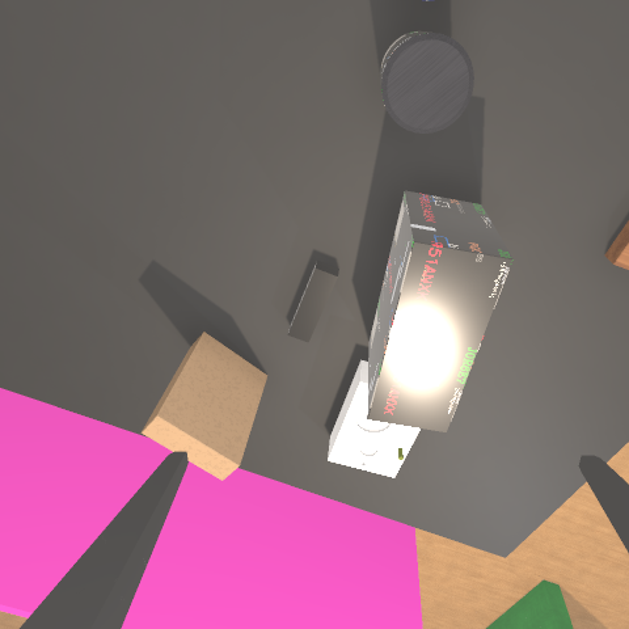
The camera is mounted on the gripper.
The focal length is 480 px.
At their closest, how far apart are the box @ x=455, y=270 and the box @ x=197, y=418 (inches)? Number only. 6
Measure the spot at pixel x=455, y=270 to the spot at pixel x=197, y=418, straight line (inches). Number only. 12
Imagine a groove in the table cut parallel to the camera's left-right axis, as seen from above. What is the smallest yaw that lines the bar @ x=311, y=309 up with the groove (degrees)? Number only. 70
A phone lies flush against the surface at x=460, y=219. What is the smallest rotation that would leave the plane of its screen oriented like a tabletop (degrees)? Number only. 90
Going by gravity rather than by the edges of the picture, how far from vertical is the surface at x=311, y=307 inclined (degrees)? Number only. 90
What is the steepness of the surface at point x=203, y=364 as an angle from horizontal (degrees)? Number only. 90
